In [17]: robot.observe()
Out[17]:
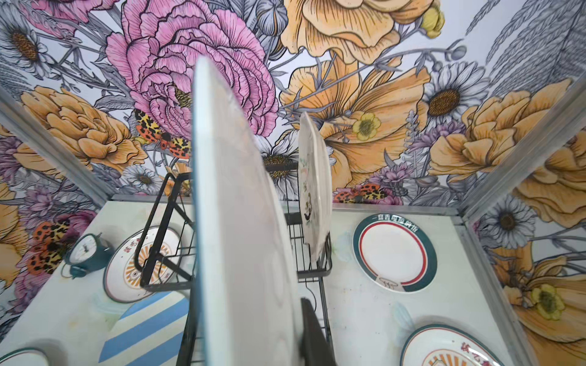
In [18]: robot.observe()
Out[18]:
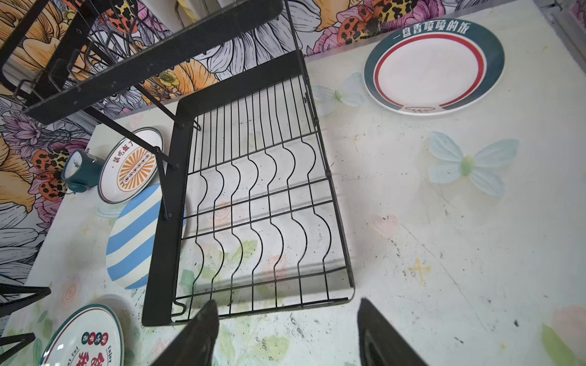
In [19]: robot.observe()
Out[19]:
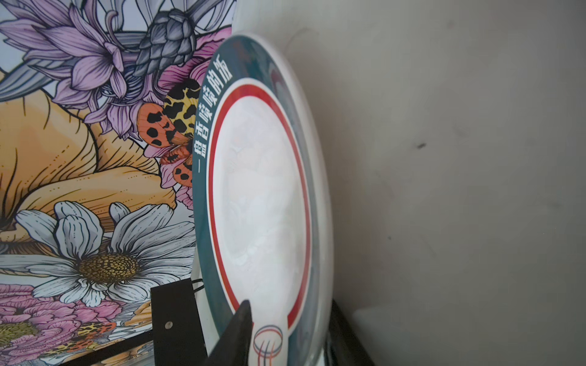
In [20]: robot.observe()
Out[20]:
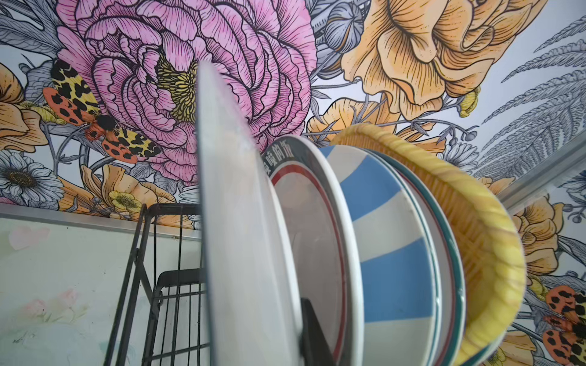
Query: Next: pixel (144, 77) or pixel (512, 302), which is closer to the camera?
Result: Pixel (512, 302).
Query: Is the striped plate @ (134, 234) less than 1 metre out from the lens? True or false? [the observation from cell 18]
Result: True.
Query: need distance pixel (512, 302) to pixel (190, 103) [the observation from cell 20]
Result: 0.381 metres.
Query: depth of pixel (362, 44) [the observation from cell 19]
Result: 0.074 metres.
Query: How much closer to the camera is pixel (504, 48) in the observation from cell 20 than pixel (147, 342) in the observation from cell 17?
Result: 0.153 metres.
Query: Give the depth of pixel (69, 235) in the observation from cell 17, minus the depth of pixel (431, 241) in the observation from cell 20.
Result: 0.539 metres.
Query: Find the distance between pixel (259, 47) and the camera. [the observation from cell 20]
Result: 0.276 metres.
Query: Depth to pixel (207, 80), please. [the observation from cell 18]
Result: 0.561 metres.
